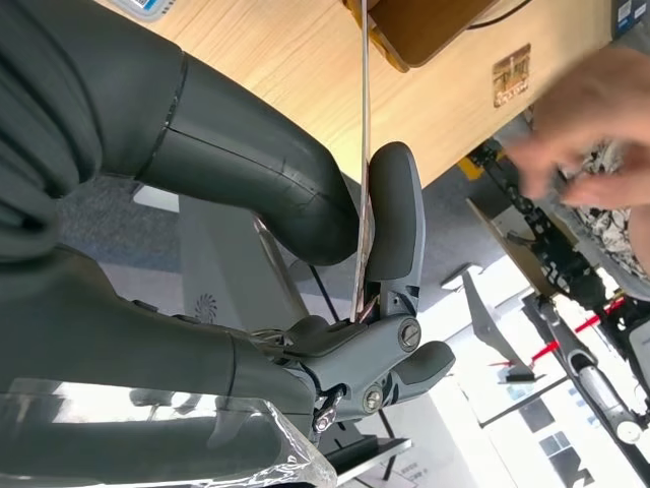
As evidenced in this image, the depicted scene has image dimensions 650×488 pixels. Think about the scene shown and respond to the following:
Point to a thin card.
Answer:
(365, 153)

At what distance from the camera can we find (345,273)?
2.73 meters

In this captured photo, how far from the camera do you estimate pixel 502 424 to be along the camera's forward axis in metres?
5.33

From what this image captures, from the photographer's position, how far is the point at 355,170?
1.851 feet

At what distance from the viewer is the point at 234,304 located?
1161 mm

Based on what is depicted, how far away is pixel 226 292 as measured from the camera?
1181 mm

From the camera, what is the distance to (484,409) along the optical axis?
5377mm
